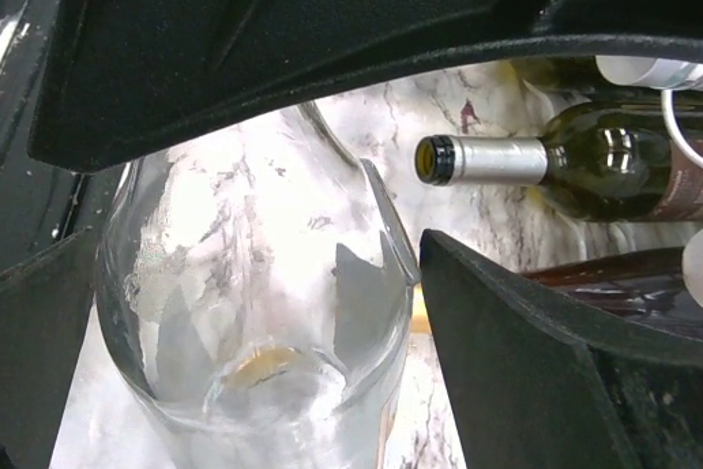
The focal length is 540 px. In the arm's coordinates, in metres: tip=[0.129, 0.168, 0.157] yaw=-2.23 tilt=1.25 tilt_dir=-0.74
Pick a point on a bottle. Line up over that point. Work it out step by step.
Bottle: pixel (604, 162)
Spot straight below the gripper: (202, 314)
Offset right in the image ≈ 0.215 m
Offset up in the image ≈ 0.080 m
Image right, in the arm's axes = (cos(yaw), sin(yaw)) = (cos(-2.23), sin(-2.23)) = (-0.612, -0.790)
Image up, in the arm's axes = (-sin(yaw), cos(yaw)) = (0.790, -0.612)
Move = offset right · image right + offset up · image up = 0.215 · (-0.612, -0.790) + 0.080 · (0.790, -0.612) = (-0.068, -0.219) m
Target = tip + move = (0.129, 0.168) + (-0.068, -0.219) = (0.061, -0.051) m
Length of the move = √((-0.068)² + (-0.219)²) = 0.229 m
Already lined up (within 0.02 m)? 0.229 ≥ 0.02, so no
